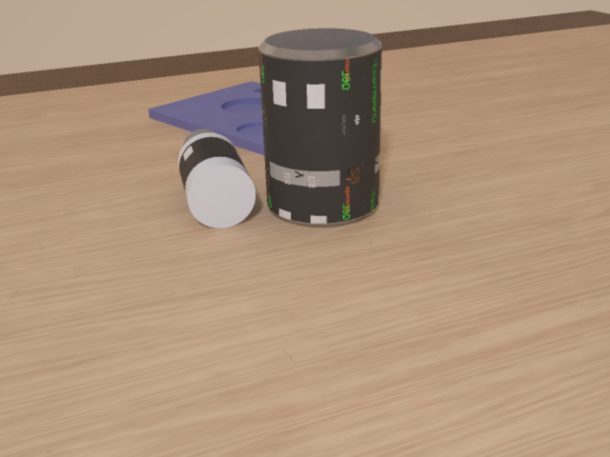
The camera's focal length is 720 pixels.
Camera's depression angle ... 26 degrees
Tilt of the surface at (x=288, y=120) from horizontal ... 90 degrees
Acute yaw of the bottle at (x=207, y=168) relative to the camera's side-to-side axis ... 76 degrees
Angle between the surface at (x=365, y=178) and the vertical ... 0 degrees
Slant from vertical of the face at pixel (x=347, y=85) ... 0 degrees
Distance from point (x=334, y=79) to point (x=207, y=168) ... 3.7 inches
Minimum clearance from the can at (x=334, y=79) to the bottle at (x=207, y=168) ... 0.4 inches
